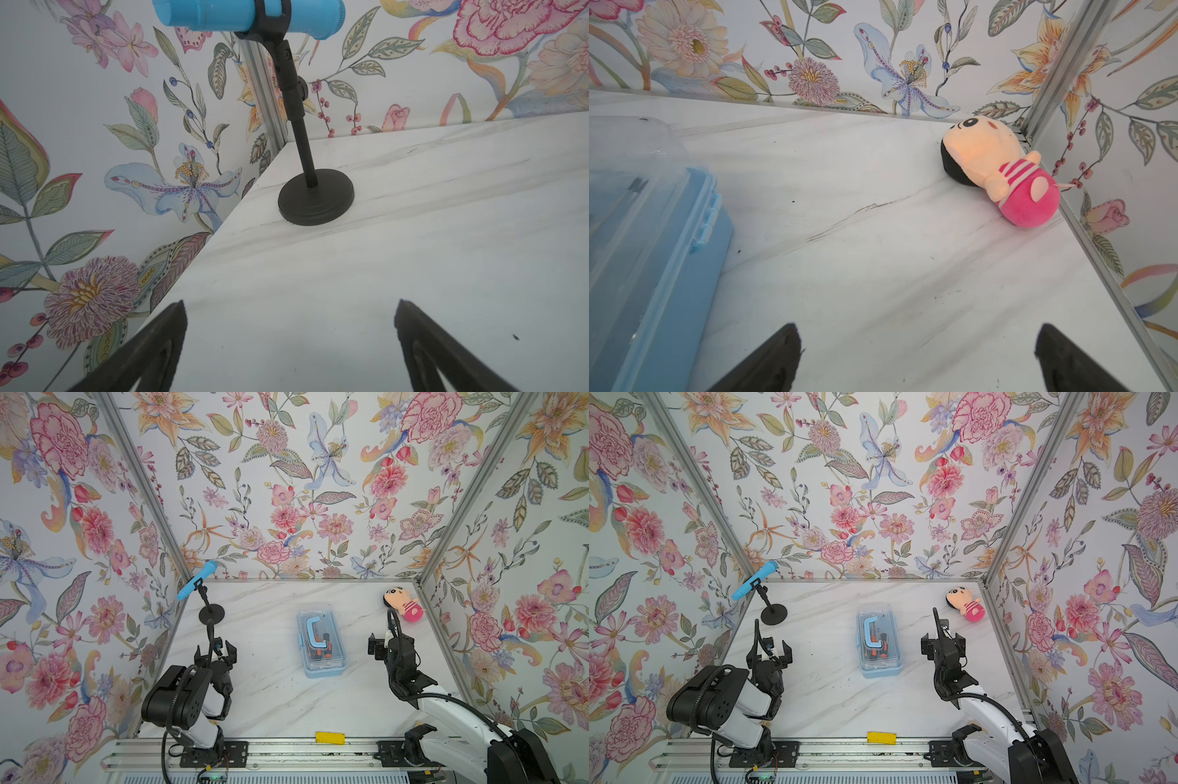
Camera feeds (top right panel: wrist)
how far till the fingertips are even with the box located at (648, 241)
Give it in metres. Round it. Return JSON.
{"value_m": 0.08}

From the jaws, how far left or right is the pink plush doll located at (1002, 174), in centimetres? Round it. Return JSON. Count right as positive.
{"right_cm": 12}

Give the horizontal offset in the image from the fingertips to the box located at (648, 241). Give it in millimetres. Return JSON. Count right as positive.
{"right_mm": -185}

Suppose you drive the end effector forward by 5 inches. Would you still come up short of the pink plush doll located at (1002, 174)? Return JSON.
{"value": true}

